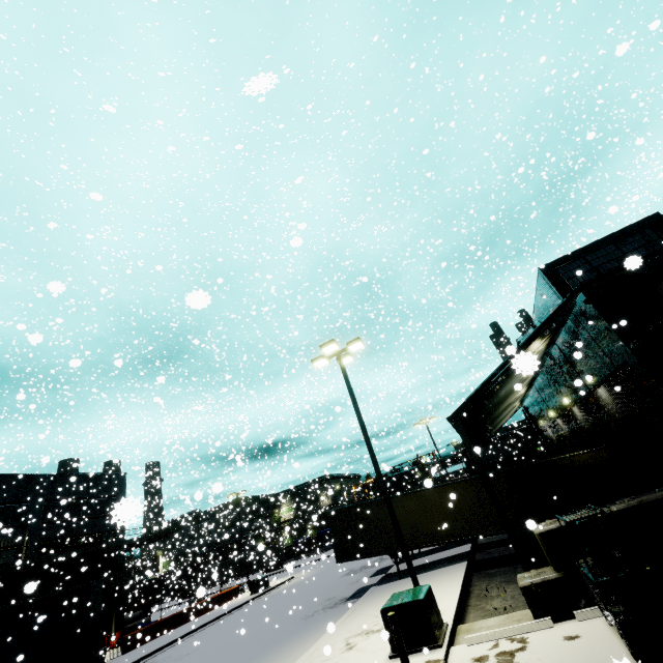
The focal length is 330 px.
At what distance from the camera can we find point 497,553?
18.9 metres

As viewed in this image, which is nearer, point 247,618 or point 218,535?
point 247,618

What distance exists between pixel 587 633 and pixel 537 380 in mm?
18204

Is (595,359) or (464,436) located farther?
(595,359)

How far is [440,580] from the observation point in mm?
14781

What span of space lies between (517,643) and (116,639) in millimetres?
37385

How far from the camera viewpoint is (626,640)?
5.80m

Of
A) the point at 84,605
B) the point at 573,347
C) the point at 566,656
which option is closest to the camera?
the point at 566,656

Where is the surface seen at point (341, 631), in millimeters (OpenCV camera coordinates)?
(371, 11302, 12492)

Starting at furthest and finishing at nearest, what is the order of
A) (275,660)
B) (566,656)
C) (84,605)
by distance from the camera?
1. (84,605)
2. (275,660)
3. (566,656)

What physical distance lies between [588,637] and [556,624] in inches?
46.0

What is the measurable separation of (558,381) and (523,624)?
45.6ft

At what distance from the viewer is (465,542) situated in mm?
21859

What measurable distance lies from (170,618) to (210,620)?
455 cm

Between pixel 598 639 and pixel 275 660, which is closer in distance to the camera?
pixel 598 639

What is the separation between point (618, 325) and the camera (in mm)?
10648

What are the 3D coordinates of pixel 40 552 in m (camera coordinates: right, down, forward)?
(-24.72, 18.82, 28.20)

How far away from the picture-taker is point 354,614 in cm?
1405

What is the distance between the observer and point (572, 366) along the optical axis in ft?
51.9

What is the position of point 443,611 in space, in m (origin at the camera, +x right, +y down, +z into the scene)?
(3.72, 9.27, 10.96)

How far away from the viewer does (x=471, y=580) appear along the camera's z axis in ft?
50.1

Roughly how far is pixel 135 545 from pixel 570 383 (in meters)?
44.9

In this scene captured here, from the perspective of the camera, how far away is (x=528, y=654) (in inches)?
286
